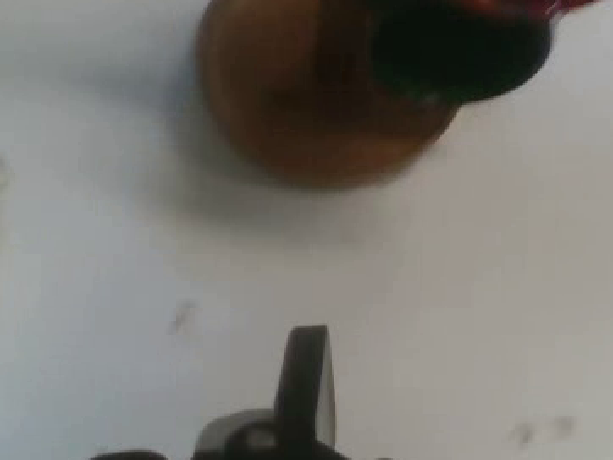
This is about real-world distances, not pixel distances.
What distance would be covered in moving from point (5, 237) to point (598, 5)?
0.360 metres

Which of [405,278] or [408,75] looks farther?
[405,278]

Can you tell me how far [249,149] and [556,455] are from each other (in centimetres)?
21.8

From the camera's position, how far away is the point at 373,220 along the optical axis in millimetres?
540

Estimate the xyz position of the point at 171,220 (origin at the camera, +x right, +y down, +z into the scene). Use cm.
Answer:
(-6.9, -0.5, 53.2)

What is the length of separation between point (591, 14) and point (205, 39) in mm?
231

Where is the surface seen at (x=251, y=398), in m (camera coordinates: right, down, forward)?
(-0.026, 0.081, 0.502)

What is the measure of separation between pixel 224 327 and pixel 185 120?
0.116 metres

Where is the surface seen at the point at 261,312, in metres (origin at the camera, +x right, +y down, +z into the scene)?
(-0.022, 0.041, 0.518)

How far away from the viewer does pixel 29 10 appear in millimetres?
569

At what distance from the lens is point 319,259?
1.738 ft

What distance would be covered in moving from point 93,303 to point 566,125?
0.273 meters

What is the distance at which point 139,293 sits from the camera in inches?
20.35

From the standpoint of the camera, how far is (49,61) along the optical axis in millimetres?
559

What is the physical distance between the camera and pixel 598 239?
21.47 inches

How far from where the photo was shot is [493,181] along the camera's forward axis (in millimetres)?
553

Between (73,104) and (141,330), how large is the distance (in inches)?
5.15

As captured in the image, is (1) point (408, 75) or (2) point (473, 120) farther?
(2) point (473, 120)

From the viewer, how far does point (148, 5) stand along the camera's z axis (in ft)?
1.889

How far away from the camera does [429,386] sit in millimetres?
511

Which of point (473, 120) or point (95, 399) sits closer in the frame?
point (95, 399)
